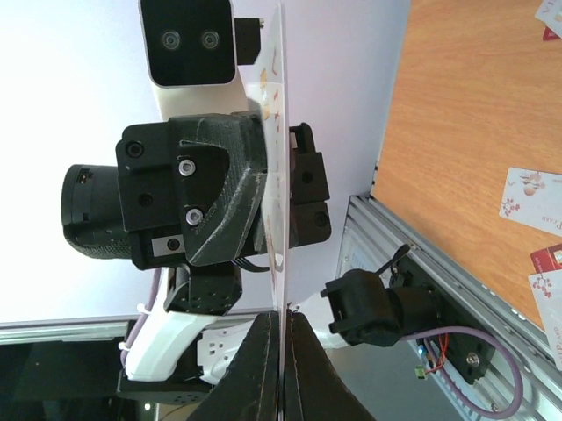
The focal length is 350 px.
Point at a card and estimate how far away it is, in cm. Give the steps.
Pixel: (531, 202)
Edges: (530, 225), (542, 172)
Apparent size = sqrt((542 - 530)^2 + (225 - 172)^2) = 54 px
Real size ≈ 5.3 cm
Distance = focal length * real size / apparent size = 350 * 5.3 / 54 = 34.4 cm
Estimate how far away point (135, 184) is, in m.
0.160
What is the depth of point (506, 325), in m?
0.366
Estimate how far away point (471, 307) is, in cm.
40.9
